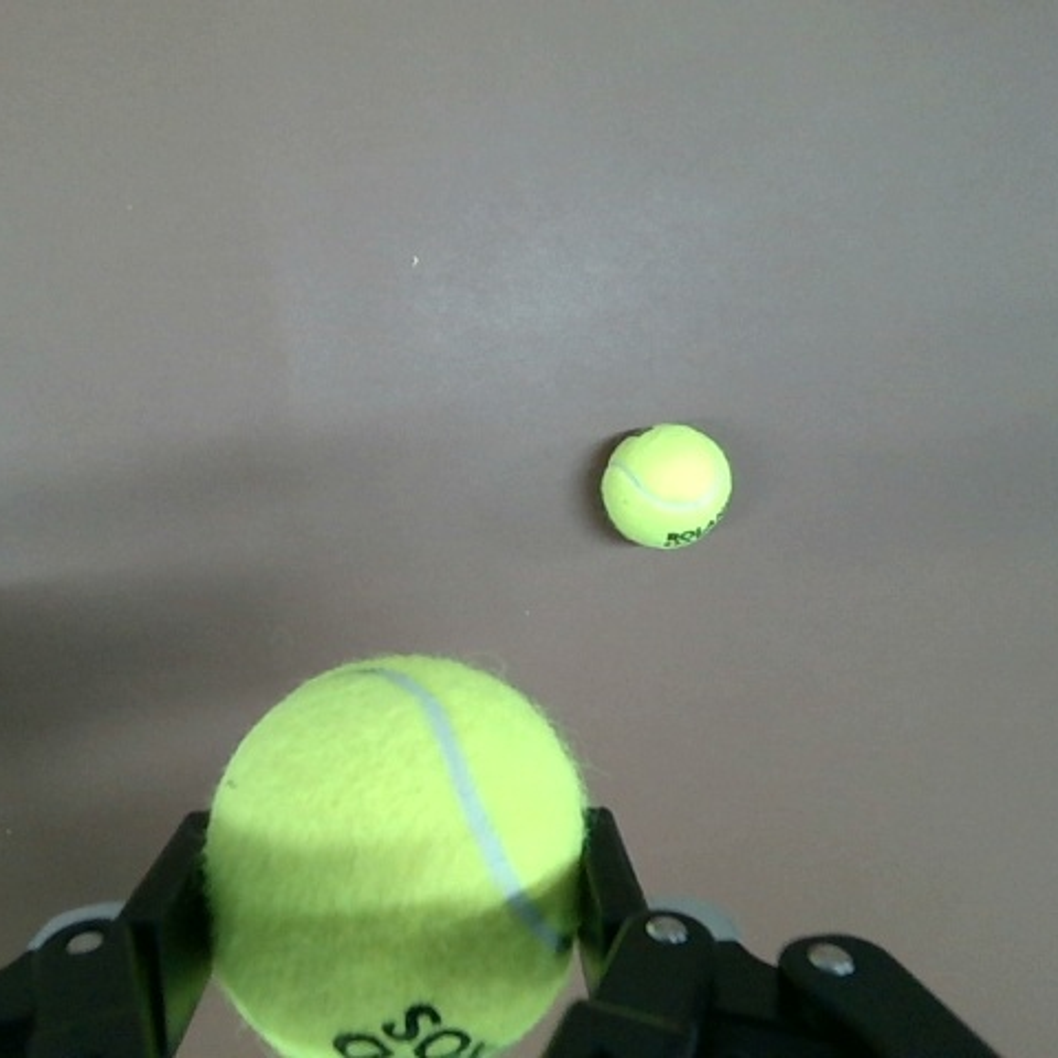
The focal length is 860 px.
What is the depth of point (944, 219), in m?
0.48
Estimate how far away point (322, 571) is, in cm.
49.1
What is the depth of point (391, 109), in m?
0.45
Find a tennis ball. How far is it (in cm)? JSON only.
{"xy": [397, 816], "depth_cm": 13.1}
